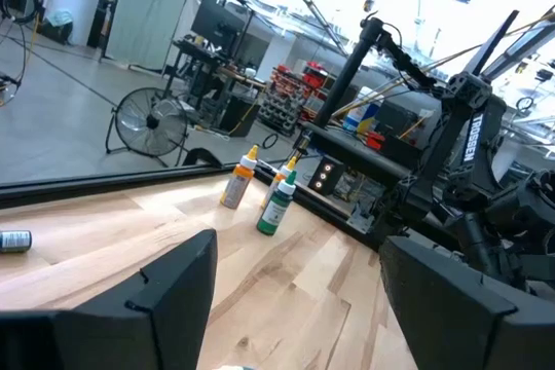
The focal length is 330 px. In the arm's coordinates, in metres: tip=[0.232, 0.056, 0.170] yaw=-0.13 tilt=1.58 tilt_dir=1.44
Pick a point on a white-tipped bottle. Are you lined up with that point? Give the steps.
White-tipped bottle: at (3, 242)
Spot straight below the gripper: below the image
Offset right in the image ≈ -0.192 m
Offset up in the image ≈ 0.165 m
Image right, in the arm's axes = (cos(yaw), sin(yaw)) = (cos(-0.13), sin(-0.13)) = (0.992, -0.130)
Image up, in the arm's axes = (-sin(yaw), cos(yaw)) = (0.130, 0.992)
Move = offset right × image right + offset up × image up = -0.192 × (0.992, -0.130) + 0.165 × (0.130, 0.992) = (-0.169, 0.189) m
Goal = tip + move = (0.232, 0.056) + (-0.169, 0.189) = (0.063, 0.245) m
Length of the move = √((-0.169)² + 0.189²) = 0.254 m
Lined up (within 0.02 m)? 0.254 ≥ 0.02, so no
